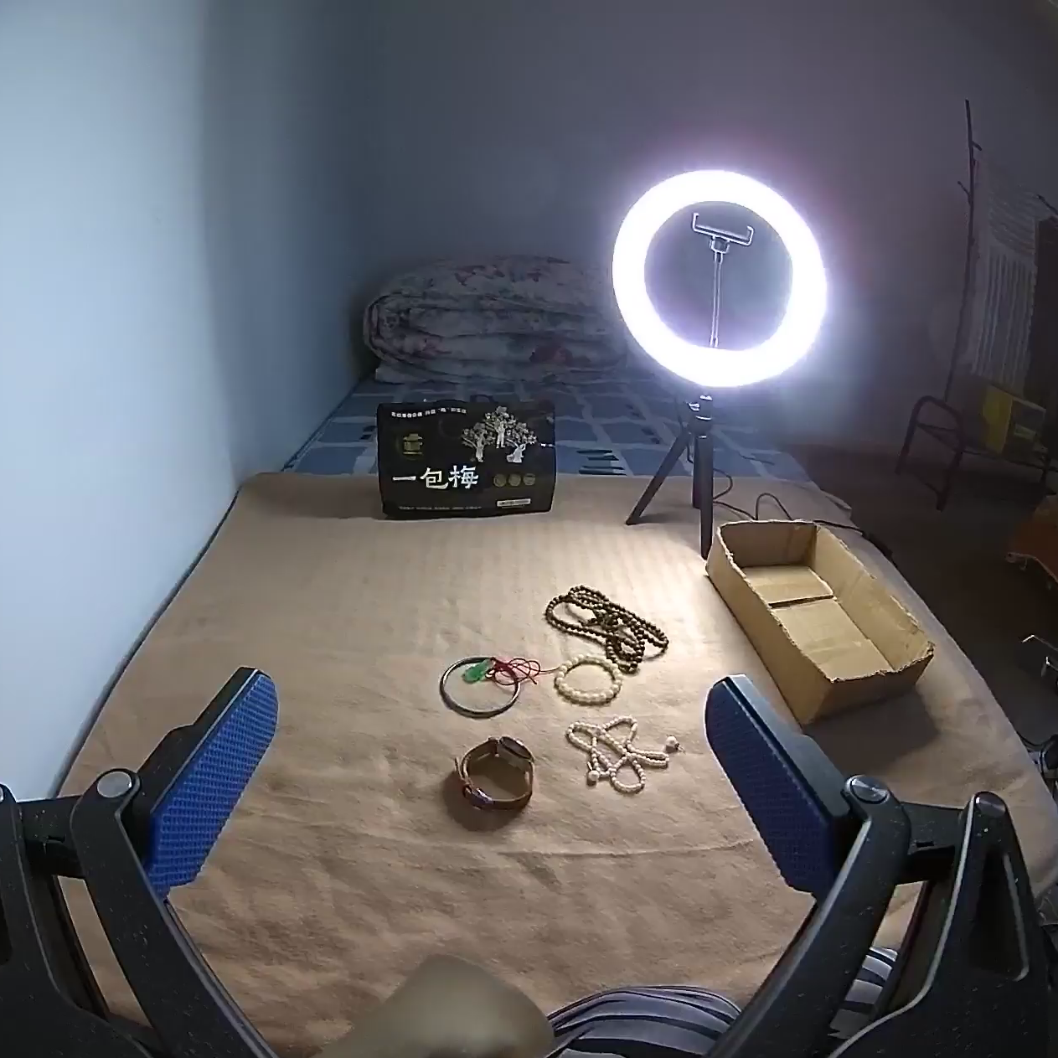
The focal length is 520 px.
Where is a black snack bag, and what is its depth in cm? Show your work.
Position in the image: (467, 459)
Opposite edges: (377, 461), (556, 454)
Apparent size = √((556 − 377)² + (461 − 454)²) = 179 px
Actual size ≈ 23.6 cm
Distance from the camera = focal length × actual size ÷ apparent size = 520 × 23.6 ÷ 179 = 68.6 cm
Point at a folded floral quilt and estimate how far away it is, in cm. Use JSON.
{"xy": [486, 319], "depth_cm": 124.5}
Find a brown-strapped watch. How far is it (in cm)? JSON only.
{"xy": [496, 771], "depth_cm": 36.5}
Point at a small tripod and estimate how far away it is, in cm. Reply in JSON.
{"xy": [706, 475], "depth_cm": 61.3}
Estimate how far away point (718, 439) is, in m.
1.021
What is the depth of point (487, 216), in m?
1.478
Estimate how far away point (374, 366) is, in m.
1.458
